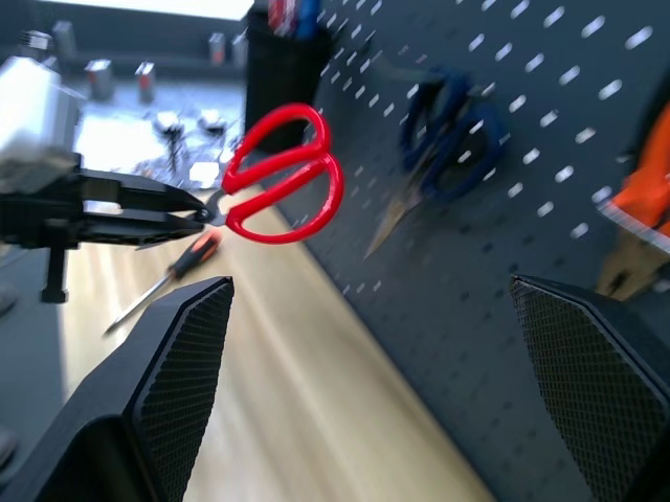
Is the spot at (638, 436) or the spot at (43, 170) the nearer one?
Answer: the spot at (638, 436)
Estimate depth: the spot at (444, 337).
Answer: 34.2 centimetres
Please report the distance between the lens and the spot at (114, 357).
Answer: 6.7 centimetres
Is the spot at (463, 315) nearer to the point the photo was taken from than the spot at (238, 351)?
Answer: yes
How far off is the spot at (469, 110) from whoever took this picture?
Answer: 26.2 centimetres
